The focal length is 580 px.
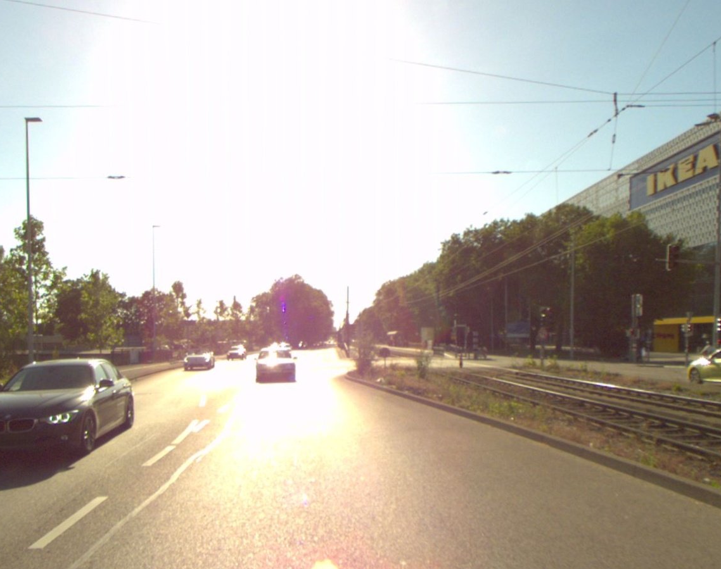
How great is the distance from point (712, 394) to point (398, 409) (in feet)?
37.9

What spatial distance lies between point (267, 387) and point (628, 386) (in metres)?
12.5

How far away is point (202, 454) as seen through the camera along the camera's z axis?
27.1ft

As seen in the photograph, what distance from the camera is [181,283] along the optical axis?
63316mm

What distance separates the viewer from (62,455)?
7.28 meters

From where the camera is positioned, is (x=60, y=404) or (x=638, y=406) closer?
(x=60, y=404)

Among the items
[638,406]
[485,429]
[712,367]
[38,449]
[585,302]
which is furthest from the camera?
[585,302]

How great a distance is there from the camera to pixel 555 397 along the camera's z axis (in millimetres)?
18011

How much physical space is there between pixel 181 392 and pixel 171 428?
923 cm

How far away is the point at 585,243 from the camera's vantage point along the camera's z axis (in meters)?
72.9

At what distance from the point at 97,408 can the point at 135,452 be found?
0.94 metres

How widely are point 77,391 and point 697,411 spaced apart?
13.7m

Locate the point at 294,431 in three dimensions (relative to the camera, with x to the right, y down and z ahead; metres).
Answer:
(-1.20, 2.59, 9.77)

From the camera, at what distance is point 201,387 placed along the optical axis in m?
21.8

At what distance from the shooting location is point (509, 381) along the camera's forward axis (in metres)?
23.5

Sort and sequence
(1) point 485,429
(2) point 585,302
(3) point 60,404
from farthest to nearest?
(2) point 585,302, (1) point 485,429, (3) point 60,404

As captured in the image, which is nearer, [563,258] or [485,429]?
[485,429]

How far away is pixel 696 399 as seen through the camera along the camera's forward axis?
668 inches

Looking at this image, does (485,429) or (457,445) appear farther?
(485,429)

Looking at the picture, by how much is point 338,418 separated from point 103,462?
4.92 m

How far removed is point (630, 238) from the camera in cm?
6953

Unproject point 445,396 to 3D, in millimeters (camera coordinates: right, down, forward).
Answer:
(2041, 2890, 14780)

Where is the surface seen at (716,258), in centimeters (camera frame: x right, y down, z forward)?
(1605, -94, 2917)
